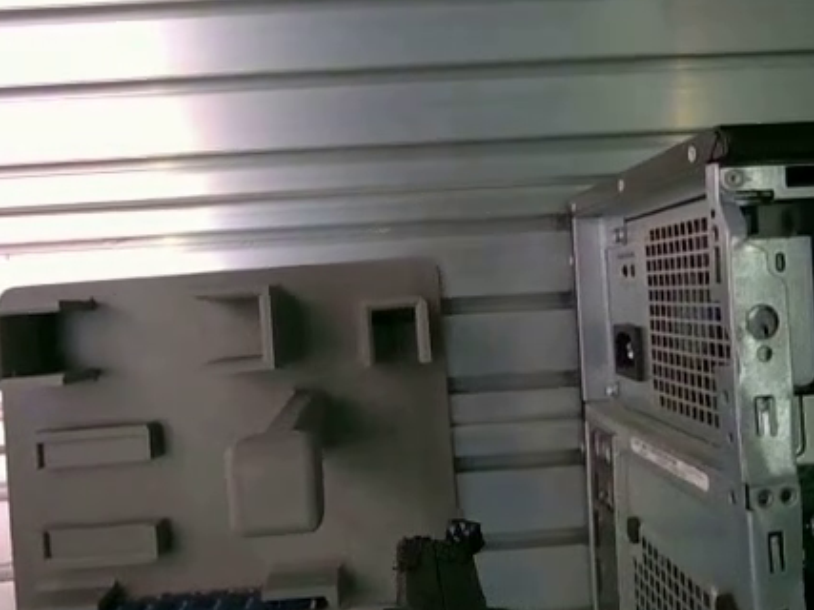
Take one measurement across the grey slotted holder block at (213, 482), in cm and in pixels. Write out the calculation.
Real span ≈ 21.7 cm
Edge pixels: (11, 499), (452, 464)
Apparent span = √((452 - 11)² + (499 - 464)²) = 442 px
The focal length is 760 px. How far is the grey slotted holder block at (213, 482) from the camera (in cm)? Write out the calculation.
Distance from the camera = focal length · real span / apparent span = 760 · 21.7 / 442 = 37.3 cm
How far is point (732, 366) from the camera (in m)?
0.21
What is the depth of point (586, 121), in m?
0.39
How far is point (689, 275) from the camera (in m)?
0.27
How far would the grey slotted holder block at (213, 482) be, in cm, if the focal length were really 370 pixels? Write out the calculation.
Distance from the camera = focal length · real span / apparent span = 370 · 21.7 / 442 = 18.2 cm
